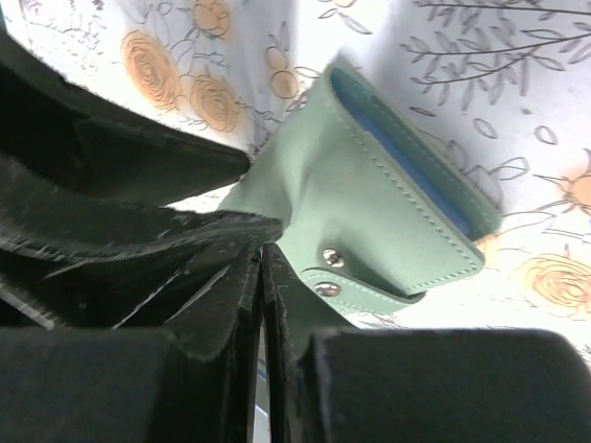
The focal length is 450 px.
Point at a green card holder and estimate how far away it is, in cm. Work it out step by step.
Pixel: (375, 247)
Opposite edges: (277, 130), (447, 281)
Span in pixels = √((447 − 277)² + (281 − 130)²) = 227 px
Actual span ≈ 7.9 cm
Distance = focal length × actual span / span in pixels = 450 × 7.9 / 227 = 15.7 cm
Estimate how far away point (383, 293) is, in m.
0.172
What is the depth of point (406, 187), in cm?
14.0
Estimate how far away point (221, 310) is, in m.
0.089
